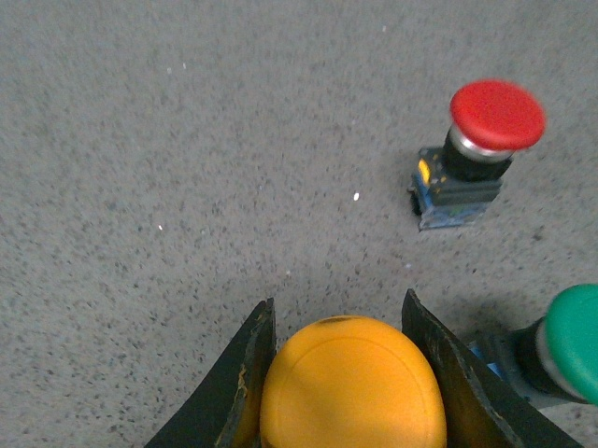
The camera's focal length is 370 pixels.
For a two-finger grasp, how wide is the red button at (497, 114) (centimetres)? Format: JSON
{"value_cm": 3.7}
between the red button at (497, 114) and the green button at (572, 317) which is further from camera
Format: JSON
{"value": "red button"}
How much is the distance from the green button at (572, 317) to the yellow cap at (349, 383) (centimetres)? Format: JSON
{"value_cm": 8.2}
